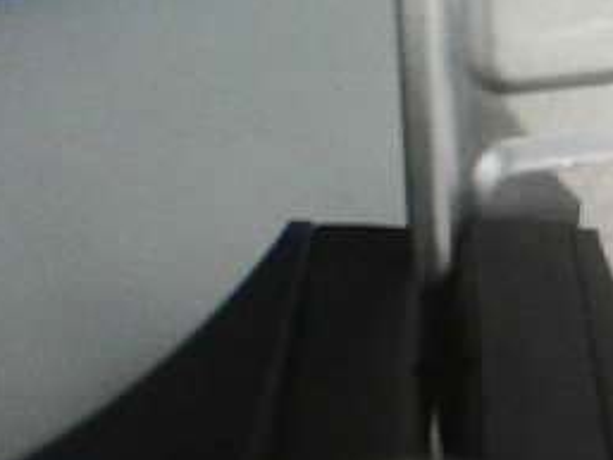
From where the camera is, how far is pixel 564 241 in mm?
107

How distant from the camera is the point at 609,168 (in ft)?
0.473

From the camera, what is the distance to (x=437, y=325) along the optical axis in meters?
0.104

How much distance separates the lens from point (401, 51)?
4.42 inches

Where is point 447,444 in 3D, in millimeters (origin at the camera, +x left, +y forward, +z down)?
(-10, 89, 15)

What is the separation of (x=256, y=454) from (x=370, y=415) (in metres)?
0.010

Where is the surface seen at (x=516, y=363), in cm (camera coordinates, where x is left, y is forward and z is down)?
(-1.5, 8.7, 1.0)

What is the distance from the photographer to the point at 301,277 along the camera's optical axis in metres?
0.101

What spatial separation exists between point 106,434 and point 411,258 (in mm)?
35

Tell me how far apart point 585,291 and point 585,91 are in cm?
4.3

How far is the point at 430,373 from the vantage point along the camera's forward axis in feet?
0.327

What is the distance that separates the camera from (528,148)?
12.2 cm

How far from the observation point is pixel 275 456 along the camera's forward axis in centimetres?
7.9

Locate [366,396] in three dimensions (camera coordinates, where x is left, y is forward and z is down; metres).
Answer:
(-0.004, 0.086, 0.012)

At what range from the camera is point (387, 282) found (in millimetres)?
100
